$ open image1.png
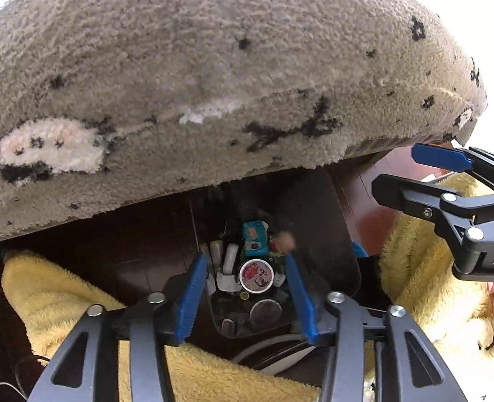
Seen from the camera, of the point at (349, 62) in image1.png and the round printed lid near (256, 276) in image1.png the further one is the round printed lid near (256, 276) in image1.png.
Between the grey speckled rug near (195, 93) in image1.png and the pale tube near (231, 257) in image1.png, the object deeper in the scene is the pale tube.
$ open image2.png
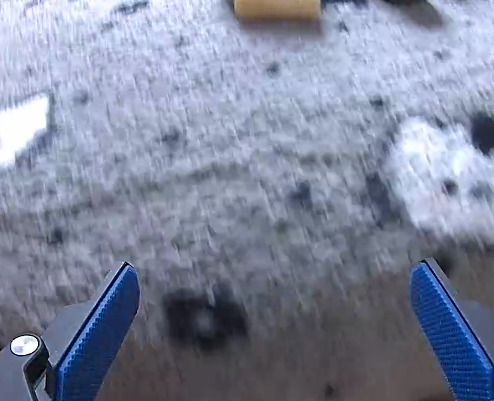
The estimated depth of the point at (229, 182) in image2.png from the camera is 6.1 inches.
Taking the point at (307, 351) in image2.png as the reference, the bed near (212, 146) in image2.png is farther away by 1.3 inches.
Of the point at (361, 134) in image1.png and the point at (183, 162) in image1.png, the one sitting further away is the point at (361, 134) in image1.png.
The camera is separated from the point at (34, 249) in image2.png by 5.7 inches.
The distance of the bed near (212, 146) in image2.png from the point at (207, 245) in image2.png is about 1.8 inches.
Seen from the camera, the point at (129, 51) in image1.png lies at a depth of 2.7 inches.
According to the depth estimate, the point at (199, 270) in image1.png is 3.9 inches from the camera.
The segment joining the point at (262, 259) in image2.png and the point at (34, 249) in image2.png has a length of 3.7 inches.
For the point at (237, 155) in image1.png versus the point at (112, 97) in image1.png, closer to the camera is the point at (112, 97) in image1.png.
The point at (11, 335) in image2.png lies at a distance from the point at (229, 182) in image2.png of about 4.4 inches.
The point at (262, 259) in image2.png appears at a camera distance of 5.5 inches.
